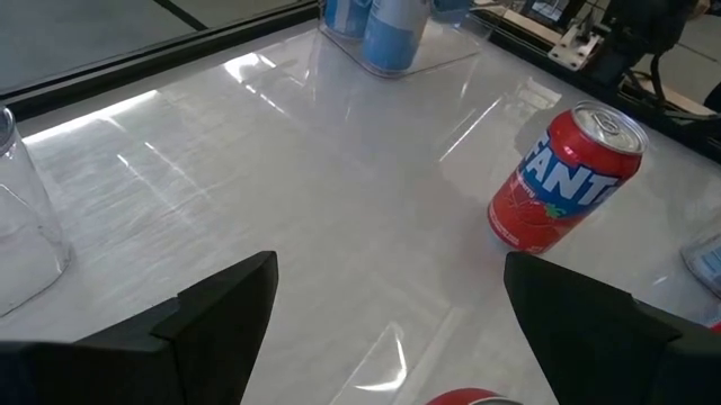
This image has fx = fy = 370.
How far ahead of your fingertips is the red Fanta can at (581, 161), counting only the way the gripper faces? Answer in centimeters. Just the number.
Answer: 13.9
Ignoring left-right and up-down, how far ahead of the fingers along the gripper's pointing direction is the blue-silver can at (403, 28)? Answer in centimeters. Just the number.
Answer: 34.9
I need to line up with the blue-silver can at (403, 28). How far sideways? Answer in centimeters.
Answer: 3.4 right
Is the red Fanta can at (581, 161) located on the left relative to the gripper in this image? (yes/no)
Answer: no
